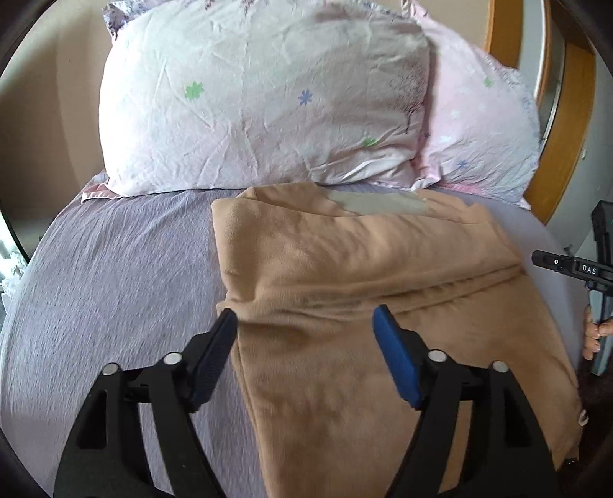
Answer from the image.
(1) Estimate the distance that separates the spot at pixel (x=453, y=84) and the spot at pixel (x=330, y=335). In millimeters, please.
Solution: 485 mm
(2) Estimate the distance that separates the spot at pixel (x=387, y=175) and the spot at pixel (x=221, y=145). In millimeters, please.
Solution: 256 mm
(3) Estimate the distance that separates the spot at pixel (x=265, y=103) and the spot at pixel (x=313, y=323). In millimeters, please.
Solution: 243 mm
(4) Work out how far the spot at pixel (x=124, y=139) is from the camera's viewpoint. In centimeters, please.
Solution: 22.0 cm
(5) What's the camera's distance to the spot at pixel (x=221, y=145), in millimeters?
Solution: 253 mm
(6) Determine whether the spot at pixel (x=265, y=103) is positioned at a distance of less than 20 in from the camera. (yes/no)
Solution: Yes
